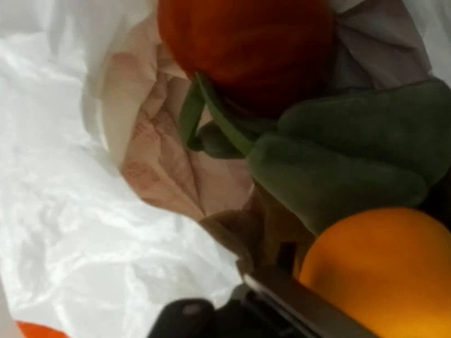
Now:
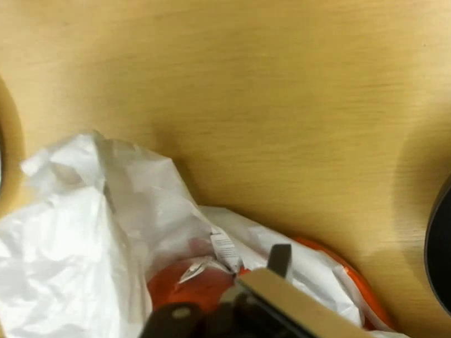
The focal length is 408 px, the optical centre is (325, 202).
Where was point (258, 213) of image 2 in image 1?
out of view
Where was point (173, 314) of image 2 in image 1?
on the gripper
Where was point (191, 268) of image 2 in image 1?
out of view
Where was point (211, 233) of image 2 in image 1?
out of view
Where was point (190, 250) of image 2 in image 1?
out of view
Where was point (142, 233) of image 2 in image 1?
out of view
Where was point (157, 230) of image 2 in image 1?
out of view
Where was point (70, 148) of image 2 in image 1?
out of view
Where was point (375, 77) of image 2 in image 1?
out of view
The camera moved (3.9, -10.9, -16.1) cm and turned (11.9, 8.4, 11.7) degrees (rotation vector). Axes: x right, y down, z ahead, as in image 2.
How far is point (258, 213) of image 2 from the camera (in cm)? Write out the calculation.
Match in image 1: out of view, so can't triangulate
Depth by eye ≈ 36.1 cm
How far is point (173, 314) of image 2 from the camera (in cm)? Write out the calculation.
Match in image 1: it moves with the camera, so can't triangulate
Depth by eye ≈ 10.3 cm
